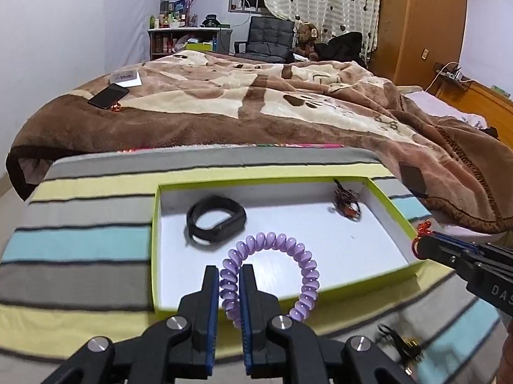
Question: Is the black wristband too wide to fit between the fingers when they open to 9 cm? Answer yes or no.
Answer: no

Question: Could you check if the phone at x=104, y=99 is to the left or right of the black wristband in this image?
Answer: left

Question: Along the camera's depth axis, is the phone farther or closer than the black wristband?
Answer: farther

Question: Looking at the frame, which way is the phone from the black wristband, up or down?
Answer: up

